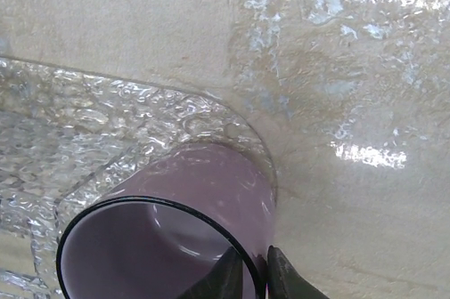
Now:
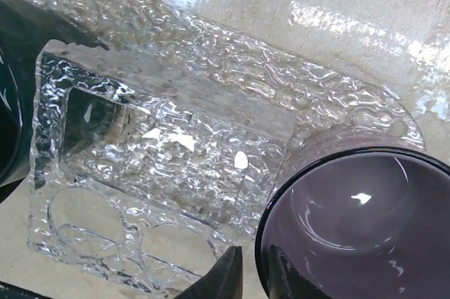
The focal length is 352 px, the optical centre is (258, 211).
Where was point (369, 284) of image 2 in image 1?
hidden
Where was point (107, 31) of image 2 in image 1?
out of view
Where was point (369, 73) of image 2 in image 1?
[187, 82]
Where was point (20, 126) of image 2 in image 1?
out of view
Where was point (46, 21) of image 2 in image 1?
out of view
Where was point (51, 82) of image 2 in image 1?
out of view
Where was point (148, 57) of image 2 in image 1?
out of view
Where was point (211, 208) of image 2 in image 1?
moved
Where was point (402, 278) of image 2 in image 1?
hidden
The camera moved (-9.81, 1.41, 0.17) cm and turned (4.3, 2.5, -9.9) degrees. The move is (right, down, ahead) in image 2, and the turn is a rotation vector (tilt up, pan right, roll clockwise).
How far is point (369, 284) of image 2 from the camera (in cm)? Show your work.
Match in image 1: hidden, so can't triangulate
Estimated depth ~ 17.3 cm
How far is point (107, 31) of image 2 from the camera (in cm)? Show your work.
Match in image 1: out of view, so can't triangulate
Estimated depth ~ 20.5 cm
